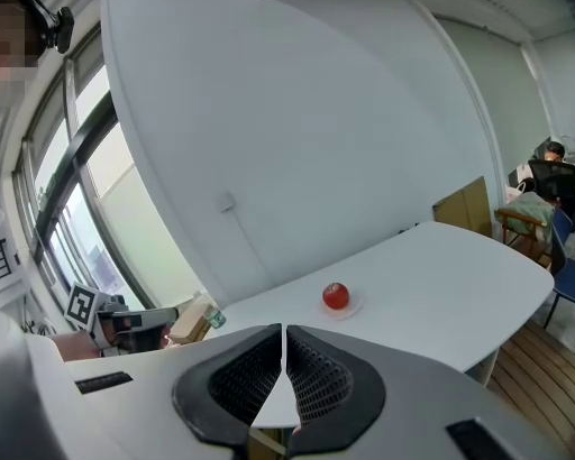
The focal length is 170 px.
Input: the camera and the surface at (336, 166) more than 490 mm apart?
Output: Yes.
Input: Need depth of the apple at pixel (335, 295) from the camera. Report lengths in mm. Leave out the unit.
Output: 453
Input: How much distance separates the camera from the surface at (338, 315)? Report lengths in mm. Leave out the unit.
Output: 449
Input: Depth reading at the surface at (384, 265)? Report lengths in mm. Leave out the unit.
Output: 555
